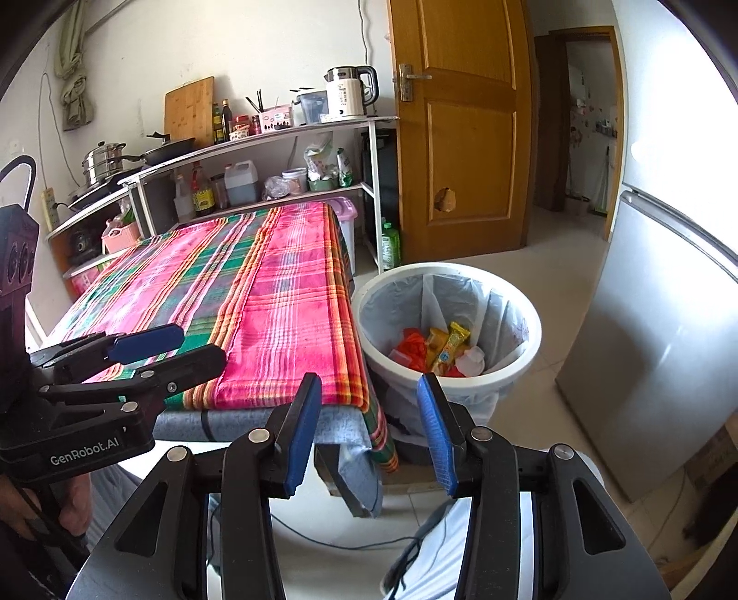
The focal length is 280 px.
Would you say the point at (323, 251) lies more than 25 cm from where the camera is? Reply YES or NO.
YES.
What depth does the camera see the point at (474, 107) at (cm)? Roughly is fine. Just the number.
100
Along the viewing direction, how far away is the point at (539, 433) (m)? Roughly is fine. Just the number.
0.62
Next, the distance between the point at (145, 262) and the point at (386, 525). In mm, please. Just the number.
777
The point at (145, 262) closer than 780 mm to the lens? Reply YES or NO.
YES.
